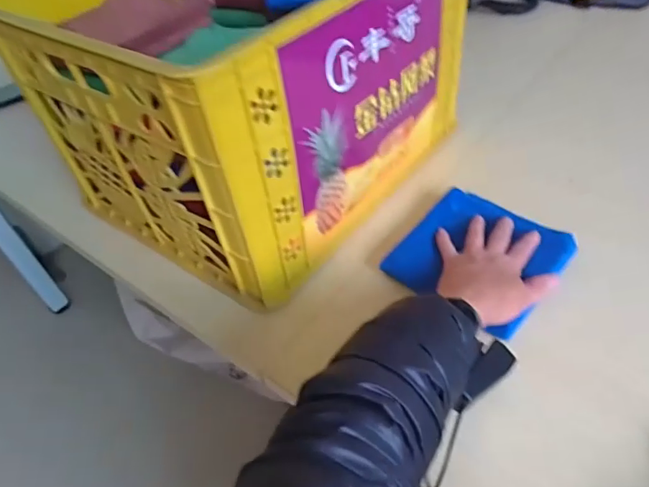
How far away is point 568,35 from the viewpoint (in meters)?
1.03

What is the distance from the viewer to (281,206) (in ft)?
1.64

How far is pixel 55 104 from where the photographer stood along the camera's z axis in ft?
1.89

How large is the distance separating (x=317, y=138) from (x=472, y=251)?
0.680ft

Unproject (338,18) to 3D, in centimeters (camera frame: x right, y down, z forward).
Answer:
(1.3, -20.7, 45.5)

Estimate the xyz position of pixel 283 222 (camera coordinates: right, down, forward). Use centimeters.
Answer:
(-4.1, -2.2, 51.5)

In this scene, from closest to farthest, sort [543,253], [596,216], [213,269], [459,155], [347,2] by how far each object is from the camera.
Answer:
1. [347,2]
2. [543,253]
3. [213,269]
4. [596,216]
5. [459,155]

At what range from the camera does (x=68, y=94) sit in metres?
0.53

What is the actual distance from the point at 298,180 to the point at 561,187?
410 mm

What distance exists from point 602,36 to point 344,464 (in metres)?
1.05

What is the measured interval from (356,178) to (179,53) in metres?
0.26

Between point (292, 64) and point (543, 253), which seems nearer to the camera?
point (292, 64)

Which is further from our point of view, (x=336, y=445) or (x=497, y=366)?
(x=497, y=366)

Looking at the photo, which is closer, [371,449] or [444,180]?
[371,449]

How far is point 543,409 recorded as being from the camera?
0.41m

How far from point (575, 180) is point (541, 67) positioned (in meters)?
0.33

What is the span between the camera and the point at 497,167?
73.0 centimetres

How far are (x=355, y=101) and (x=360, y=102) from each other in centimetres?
1.2

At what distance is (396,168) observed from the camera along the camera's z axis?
686 millimetres

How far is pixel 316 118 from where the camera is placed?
483mm

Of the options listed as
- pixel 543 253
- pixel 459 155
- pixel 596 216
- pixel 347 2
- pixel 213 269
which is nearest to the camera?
pixel 347 2

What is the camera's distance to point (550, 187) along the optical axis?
27.38 inches

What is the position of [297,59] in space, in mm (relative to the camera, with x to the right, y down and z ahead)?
(-23, -160, 431)
